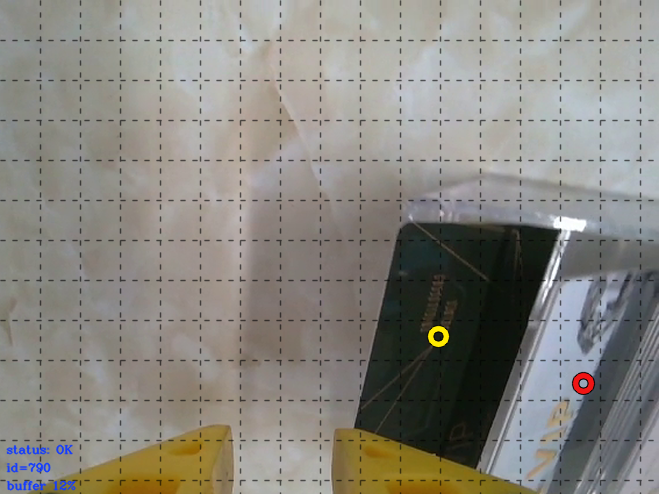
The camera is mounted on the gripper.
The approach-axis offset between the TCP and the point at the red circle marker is 3.0 cm.
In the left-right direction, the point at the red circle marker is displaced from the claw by 8.2 cm right.
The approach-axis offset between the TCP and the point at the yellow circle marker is 2.7 cm.
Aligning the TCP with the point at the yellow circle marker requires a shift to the right.
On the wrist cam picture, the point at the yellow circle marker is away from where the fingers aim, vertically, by 1.0 cm up.
